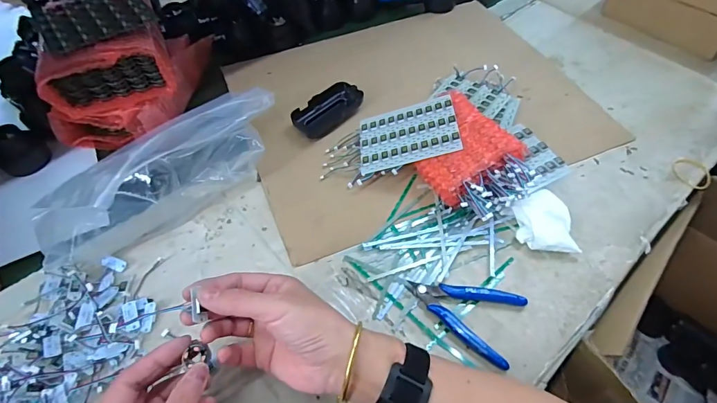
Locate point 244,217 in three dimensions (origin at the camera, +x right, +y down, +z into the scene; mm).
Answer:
(-141, 19, 493)

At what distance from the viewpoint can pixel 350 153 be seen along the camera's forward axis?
0.541 metres

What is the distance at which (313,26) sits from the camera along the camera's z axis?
0.757 m

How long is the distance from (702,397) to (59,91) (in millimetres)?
1191

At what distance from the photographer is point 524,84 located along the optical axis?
0.644 m

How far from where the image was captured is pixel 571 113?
0.593 meters

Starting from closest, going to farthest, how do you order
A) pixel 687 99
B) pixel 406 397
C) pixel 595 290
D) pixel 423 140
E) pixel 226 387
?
1. pixel 406 397
2. pixel 226 387
3. pixel 595 290
4. pixel 423 140
5. pixel 687 99

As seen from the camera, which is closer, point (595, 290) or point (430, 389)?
point (430, 389)

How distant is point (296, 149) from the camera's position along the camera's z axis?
55.7 cm

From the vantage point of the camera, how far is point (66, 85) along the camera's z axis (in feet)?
1.618

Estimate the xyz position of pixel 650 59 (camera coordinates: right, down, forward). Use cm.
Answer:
(49.2, -24.0, 67.2)

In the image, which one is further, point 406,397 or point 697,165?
point 697,165

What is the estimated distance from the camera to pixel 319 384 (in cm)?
31.7

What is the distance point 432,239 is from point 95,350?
0.365m

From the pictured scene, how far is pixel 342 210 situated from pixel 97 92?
1.154ft

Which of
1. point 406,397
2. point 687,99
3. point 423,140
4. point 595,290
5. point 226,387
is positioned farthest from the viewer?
point 687,99

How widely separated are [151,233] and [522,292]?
1.430ft

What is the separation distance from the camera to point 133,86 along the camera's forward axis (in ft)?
1.734

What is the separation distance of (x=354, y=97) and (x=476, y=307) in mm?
344

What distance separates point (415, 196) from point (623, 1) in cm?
57.3

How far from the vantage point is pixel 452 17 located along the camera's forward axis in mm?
779

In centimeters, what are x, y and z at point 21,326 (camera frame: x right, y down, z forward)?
(-33.3, 12.3, 39.4)
